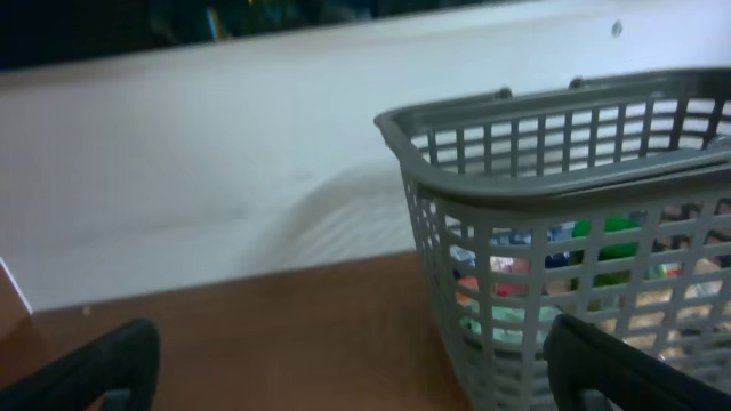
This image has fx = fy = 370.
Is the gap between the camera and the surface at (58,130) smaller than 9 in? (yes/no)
No.

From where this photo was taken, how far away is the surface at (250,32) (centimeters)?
Roughly 54.2 cm.

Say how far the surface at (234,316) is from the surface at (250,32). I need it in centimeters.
Roughly 42.8 cm.

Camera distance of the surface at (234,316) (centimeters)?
Roughly 57.0 cm.

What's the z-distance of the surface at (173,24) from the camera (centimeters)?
Roughly 53.0 cm.

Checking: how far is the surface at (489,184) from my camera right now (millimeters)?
Roughly 214 mm.

